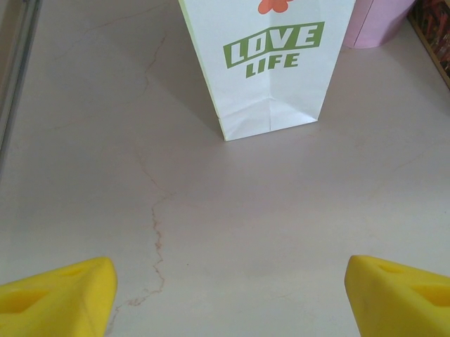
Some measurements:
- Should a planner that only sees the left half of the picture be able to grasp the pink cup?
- No
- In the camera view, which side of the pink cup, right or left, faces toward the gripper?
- Left
